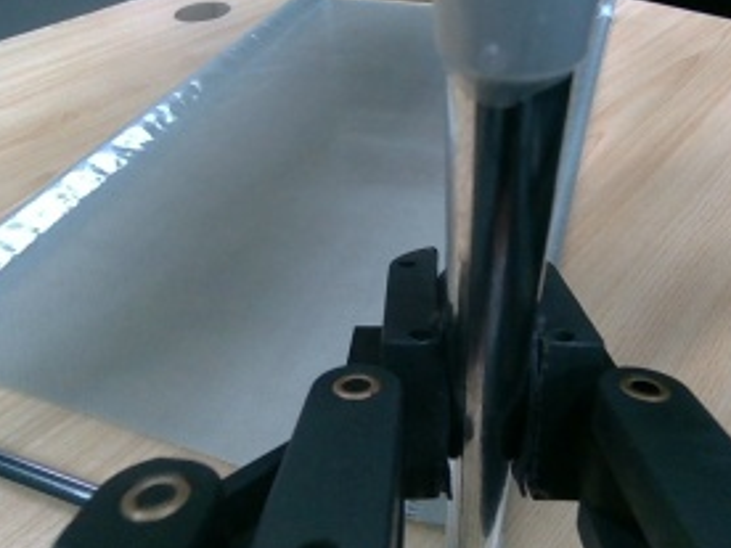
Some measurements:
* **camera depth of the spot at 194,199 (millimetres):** 313
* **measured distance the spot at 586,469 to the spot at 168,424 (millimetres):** 173
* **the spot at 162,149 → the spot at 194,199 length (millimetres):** 61
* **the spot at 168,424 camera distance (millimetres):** 214
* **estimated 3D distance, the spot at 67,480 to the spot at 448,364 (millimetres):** 173
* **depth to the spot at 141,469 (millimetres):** 63
